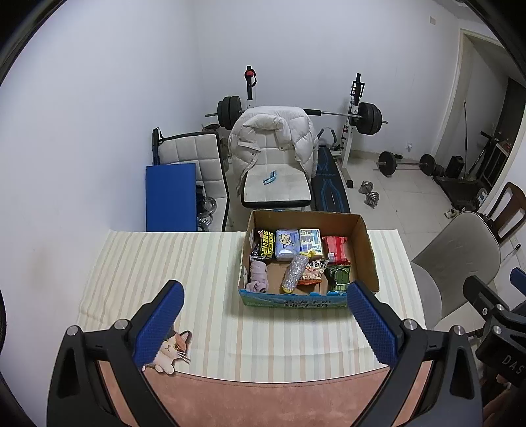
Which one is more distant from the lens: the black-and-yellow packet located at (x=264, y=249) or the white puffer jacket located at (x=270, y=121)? The white puffer jacket is deeper.
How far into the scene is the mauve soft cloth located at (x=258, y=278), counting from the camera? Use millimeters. I'd say 513 mm.
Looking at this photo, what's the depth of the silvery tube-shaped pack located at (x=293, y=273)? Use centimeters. Around 52.3 cm.
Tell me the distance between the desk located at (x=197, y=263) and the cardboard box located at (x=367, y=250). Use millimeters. Around 508 mm, point to point.
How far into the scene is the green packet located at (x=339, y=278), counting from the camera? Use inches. I'd say 19.8 in.
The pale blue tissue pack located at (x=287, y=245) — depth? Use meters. Its depth is about 0.595 m.
